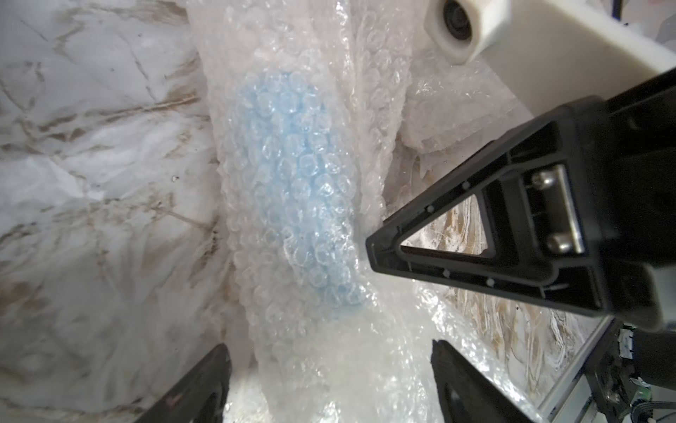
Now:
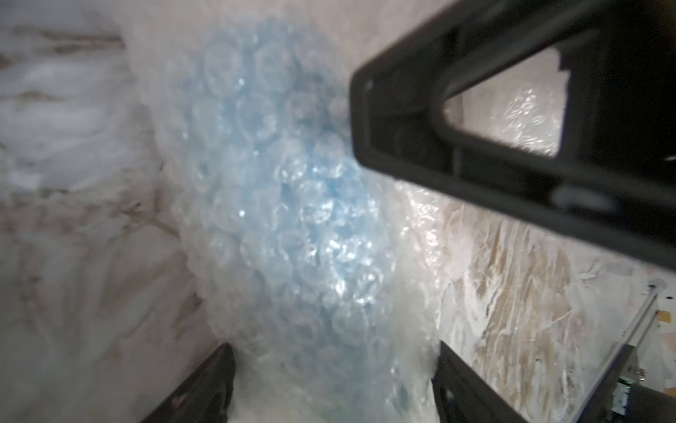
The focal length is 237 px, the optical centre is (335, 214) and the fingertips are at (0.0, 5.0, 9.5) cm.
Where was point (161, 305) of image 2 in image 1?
[180, 265]
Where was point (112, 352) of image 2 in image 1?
[152, 296]
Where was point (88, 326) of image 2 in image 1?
[136, 280]
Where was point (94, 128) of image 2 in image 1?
[131, 161]
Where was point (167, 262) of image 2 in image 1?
[181, 237]
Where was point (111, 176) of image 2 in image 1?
[142, 188]
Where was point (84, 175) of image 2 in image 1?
[127, 188]
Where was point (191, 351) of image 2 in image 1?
[201, 296]
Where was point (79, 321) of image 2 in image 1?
[131, 276]
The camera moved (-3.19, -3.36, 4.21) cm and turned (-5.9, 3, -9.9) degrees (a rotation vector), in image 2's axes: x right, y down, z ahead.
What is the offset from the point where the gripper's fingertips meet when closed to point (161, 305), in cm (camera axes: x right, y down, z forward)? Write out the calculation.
Match in image 1: (180, 265)
Lens distortion: small
Corrected for the turn = (180, 265) rotated by (5.9, -3, 9.9) degrees = (159, 212)
Shift in y = 212 - 305 = -93 px
Pixels from centre = 212 - 214 = -2 px
Depth = (focal length * move down - pixels from centre * move ahead) / shift = (237 * (-3.36) - (-2) * 4.21) / (-93) = (-796.32 - (-8.42)) / (-93) = -787.9 / (-93) = 8.5 cm
Right of the camera ≈ -6.2 cm
Down from the camera ≈ 3.0 cm
From the fingertips = (right, down, depth) - fingertips = (-6.2, 3.0, 8.5) - (0.0, 5.0, 9.5) = (-6.2, -2.0, -1.0) cm
Between the fingers? no
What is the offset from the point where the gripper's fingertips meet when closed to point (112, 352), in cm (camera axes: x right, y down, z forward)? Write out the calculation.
Match in image 1: (152, 296)
Lens distortion: small
Corrected for the turn = (152, 296) rotated by (5.9, -3, 9.9) degrees = (126, 239)
Shift in y = 239 - 352 = -113 px
Pixels from centre = 239 - 214 = 25 px
Depth = (focal length * move down - pixels from centre * move ahead) / shift = (237 * (-3.36) - 25 * 4.21) / (-113) = (-796.32 - 105.25) / (-113) = -901.57 / (-113) = 8.0 cm
Right of the camera ≈ -7.5 cm
Down from the camera ≈ 4.4 cm
From the fingertips = (right, down, depth) - fingertips = (-7.5, 4.4, 8.0) - (0.0, 5.0, 9.5) = (-7.5, -0.6, -1.5) cm
Between the fingers? no
